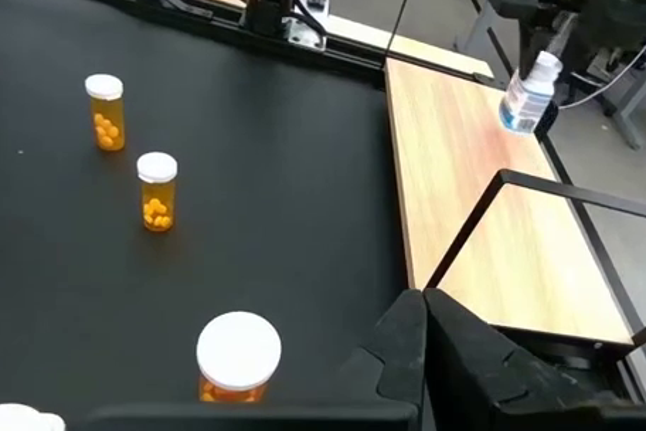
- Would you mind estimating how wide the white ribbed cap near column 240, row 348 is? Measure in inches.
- The white ribbed cap near column 240, row 348: about 1.7 inches.
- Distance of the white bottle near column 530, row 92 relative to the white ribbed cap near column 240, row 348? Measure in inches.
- Around 16.6 inches.
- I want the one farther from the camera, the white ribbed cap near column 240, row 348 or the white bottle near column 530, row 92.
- That's the white bottle.
